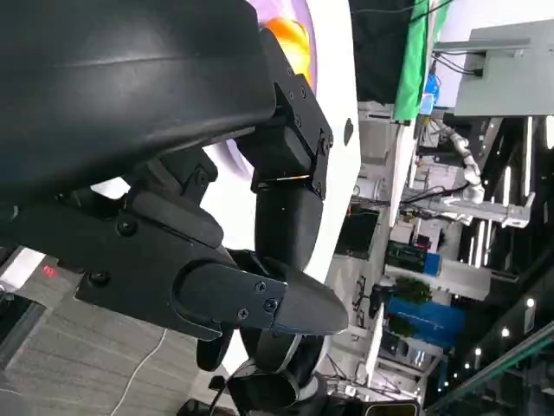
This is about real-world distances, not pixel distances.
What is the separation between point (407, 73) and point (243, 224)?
2.439 feet

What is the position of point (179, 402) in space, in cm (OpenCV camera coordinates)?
(-50.9, 96.7, 168.5)

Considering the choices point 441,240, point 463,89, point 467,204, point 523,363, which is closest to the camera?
point 463,89

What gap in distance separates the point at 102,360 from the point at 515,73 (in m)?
1.840

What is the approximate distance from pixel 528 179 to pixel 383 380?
10.231 feet

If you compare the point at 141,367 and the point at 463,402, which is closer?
the point at 141,367

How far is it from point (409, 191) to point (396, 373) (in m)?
3.339

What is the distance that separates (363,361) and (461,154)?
1.527 m

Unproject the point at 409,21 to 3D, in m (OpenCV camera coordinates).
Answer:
(0.300, -0.441, 0.790)

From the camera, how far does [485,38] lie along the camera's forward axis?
1.365 meters

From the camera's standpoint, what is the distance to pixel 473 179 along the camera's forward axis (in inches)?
79.11

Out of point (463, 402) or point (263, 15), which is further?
point (463, 402)

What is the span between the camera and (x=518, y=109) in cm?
117.5

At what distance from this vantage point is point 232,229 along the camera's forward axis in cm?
34.1

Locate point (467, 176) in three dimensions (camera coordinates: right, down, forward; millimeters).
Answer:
(1109, -197, 2019)

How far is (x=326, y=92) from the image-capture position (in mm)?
535

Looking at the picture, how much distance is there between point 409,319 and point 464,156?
328.4 centimetres

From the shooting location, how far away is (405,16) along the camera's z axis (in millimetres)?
787

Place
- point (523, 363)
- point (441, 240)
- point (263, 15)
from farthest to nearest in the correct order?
point (441, 240) > point (523, 363) > point (263, 15)

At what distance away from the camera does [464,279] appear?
438.9cm

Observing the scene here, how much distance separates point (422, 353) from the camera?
451.9 cm

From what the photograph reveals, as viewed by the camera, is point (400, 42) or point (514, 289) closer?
point (400, 42)

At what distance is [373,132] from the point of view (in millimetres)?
1267
